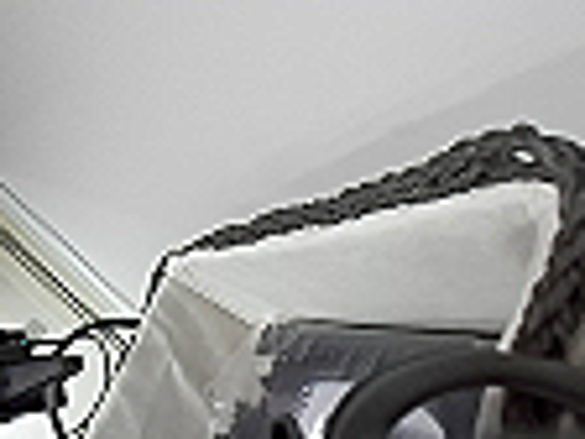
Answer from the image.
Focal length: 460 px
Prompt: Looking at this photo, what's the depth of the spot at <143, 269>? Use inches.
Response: 45.8 inches

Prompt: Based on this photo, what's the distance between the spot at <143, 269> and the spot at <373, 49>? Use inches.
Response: 35.9 inches

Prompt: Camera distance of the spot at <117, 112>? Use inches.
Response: 28.9 inches

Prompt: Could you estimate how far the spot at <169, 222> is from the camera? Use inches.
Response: 35.6 inches

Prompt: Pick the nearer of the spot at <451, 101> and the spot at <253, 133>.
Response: the spot at <451, 101>

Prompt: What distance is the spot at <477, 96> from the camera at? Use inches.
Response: 16.7 inches

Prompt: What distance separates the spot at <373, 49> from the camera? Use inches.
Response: 17.2 inches

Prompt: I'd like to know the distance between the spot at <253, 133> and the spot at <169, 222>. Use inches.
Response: 14.9 inches

